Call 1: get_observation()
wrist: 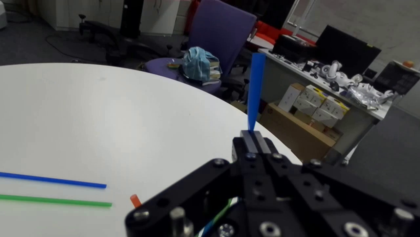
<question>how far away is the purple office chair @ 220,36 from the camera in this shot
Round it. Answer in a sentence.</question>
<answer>The estimated depth of the purple office chair @ 220,36 from the camera is 1.6 m.</answer>
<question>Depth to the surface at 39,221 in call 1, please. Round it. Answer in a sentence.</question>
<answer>From the lens, the surface at 39,221 in call 1 is about 0.4 m away.</answer>
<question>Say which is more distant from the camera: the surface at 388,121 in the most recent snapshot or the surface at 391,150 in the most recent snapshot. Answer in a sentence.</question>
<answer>Given the surface at 388,121 in the most recent snapshot and the surface at 391,150 in the most recent snapshot, the farther one from the lens is the surface at 388,121 in the most recent snapshot.</answer>
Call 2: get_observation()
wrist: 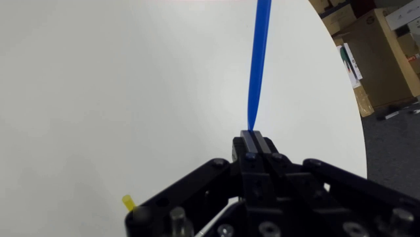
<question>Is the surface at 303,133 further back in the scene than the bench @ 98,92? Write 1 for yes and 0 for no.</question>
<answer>1</answer>
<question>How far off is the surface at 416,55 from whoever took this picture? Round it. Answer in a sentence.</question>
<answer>The depth at the surface at 416,55 is 1.4 m.</answer>
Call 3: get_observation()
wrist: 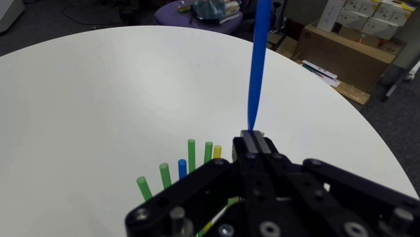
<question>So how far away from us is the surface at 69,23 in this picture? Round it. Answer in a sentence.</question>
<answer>From the viewpoint of this photo, the surface at 69,23 is 2.3 m away.</answer>
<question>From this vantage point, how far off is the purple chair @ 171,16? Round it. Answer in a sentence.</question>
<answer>The depth of the purple chair @ 171,16 is 1.4 m.</answer>
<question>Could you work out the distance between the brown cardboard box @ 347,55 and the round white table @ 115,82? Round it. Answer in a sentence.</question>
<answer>As the crow flies, the brown cardboard box @ 347,55 to the round white table @ 115,82 is 1.6 m.</answer>
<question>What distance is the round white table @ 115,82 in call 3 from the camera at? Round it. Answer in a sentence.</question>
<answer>From the lens, the round white table @ 115,82 in call 3 is about 0.6 m away.</answer>
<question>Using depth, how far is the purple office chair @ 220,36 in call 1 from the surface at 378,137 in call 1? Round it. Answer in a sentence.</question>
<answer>Taking depth into account, the purple office chair @ 220,36 in call 1 and the surface at 378,137 in call 1 are 3.1 m apart.</answer>
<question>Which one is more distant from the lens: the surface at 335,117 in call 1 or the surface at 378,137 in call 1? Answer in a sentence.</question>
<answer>Out of the surface at 335,117 in call 1 and the surface at 378,137 in call 1, the one further from the camera is the surface at 378,137 in call 1.</answer>
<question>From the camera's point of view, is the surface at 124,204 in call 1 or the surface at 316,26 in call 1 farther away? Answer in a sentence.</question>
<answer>Ranking the surface at 316,26 in call 1 and the surface at 124,204 in call 1 by depth, the farther comes out as the surface at 316,26 in call 1.</answer>
